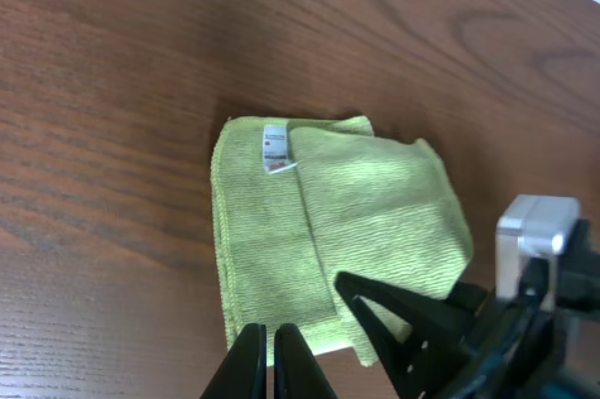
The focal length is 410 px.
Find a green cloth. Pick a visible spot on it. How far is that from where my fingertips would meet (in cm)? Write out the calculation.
Where the fingertips would meet: pixel (263, 344), depth ≈ 9.5 cm
Green cloth: pixel (355, 212), depth ≈ 25.6 cm
Forward = object depth − fingertip depth = 25.6 − 9.5 = 16.1 cm
Right of the fingertips ≈ 5.6 cm
Down from the fingertips ≈ -2.5 cm
Distance = √(forward² + right² + down²) = √(16.1² + 5.6² + (-2.5)²) = 17.2 cm
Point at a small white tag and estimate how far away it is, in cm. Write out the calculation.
Pixel: (273, 142)
Edges: (269, 125), (281, 171)
Size in pixels = √((281 − 269)² + (171 − 125)²) = 48 px
Actual size ≈ 3.2 cm
Distance from the camera = focal length × actual size / size in pixels = 410 × 3.2 / 48 = 27.3 cm
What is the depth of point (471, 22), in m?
0.380
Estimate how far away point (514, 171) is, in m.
0.382
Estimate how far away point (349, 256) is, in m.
0.253
